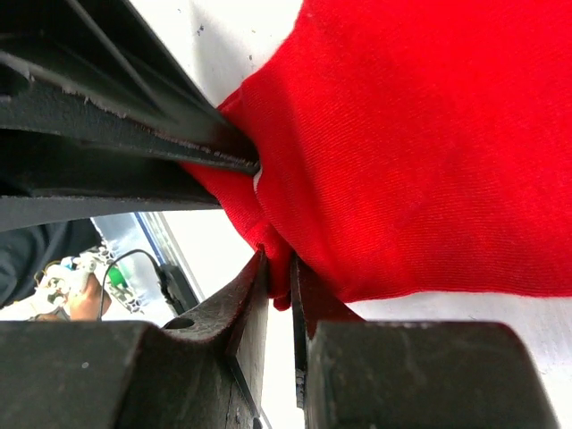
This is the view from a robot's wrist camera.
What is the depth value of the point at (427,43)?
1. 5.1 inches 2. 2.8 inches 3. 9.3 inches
2

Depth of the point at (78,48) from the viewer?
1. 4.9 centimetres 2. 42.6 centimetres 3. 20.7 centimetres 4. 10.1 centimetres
4

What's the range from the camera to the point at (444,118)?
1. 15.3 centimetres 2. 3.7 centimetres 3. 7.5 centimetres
3

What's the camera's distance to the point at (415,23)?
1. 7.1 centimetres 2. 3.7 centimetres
1

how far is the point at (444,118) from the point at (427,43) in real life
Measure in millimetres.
16 millimetres

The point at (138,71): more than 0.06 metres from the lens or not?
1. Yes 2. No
1

